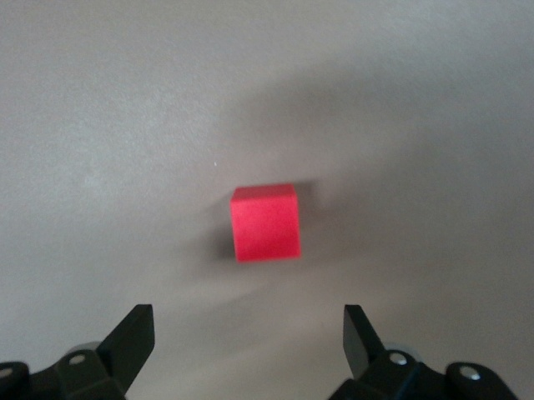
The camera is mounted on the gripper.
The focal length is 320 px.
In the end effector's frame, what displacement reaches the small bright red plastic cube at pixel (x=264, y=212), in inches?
Right: 0.3 in; up: 2.3 in; forward: 0.3 in

